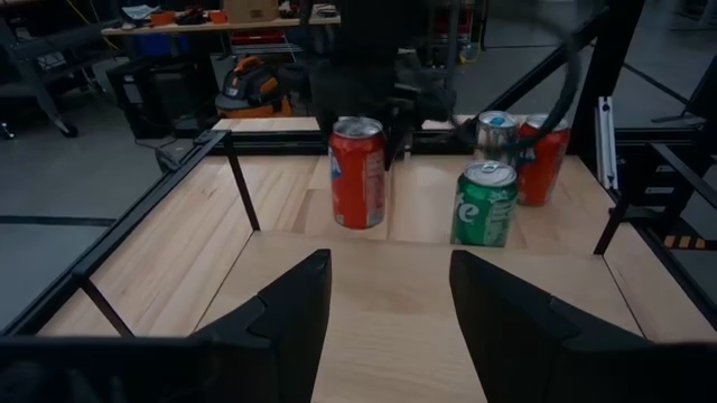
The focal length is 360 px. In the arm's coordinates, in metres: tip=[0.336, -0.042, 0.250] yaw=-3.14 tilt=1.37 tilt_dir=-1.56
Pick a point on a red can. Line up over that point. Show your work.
Red can: pixel (356, 139)
Where the gripper would land: below the picture
Offset right in the picture ≈ -0.019 m
Offset up in the picture ≈ 0.242 m
Picture right, in the arm's axes = (cos(yaw), sin(yaw)) = (cos(-3.14), sin(-3.14)) = (-1.000, -0.002)
Picture up, in the arm's axes = (-sin(yaw), cos(yaw)) = (0.002, -1.000)
Move = offset right × picture right + offset up × picture up = -0.019 × (-1.000, -0.002) + 0.242 × (0.002, -1.000) = (0.019, -0.242) m
New position = tip + move = (0.336, -0.042) + (0.019, -0.242) = (0.355, -0.284) m
Length of the move = √(0.019² + (-0.242)²) = 0.243 m
Lined up already (within 0.02 m)? 0.243 ≥ 0.02, so no
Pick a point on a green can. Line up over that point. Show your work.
Green can: pixel (486, 189)
Where the gripper would land: below the picture
Offset right in the picture ≈ 0.112 m
Offset up in the picture ≈ 0.245 m
Picture right, in the arm's axes = (cos(yaw), sin(yaw)) = (cos(-3.14), sin(-3.14)) = (-1.000, -0.002)
Picture up, in the arm's axes = (-sin(yaw), cos(yaw)) = (0.002, -1.000)
Move = offset right × picture right + offset up × picture up = 0.112 × (-1.000, -0.002) + 0.245 × (0.002, -1.000) = (-0.112, -0.245) m
New position = tip + move = (0.336, -0.042) + (-0.112, -0.245) = (0.224, -0.287) m
Length of the move = √((-0.112)² + (-0.245)²) = 0.269 m
Lined up already (within 0.02 m)? 0.269 ≥ 0.02, so no
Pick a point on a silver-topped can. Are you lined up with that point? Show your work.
Silver-topped can: pixel (496, 130)
Where the gripper would land: below the picture
Offset right in the picture ≈ 0.161 m
Offset up in the picture ≈ 0.374 m
Picture right, in the arm's axes = (cos(yaw), sin(yaw)) = (cos(-3.14), sin(-3.14)) = (-1.000, -0.002)
Picture up, in the arm's axes = (-sin(yaw), cos(yaw)) = (0.002, -1.000)
Move = offset right × picture right + offset up × picture up = 0.161 × (-1.000, -0.002) + 0.374 × (0.002, -1.000) = (-0.160, -0.374) m
New position = tip + move = (0.336, -0.042) + (-0.160, -0.374) = (0.176, -0.416) m
Length of the move = √((-0.160)² + (-0.374)²) = 0.407 m
Lined up (within 0.02 m)? 0.407 ≥ 0.02, so no
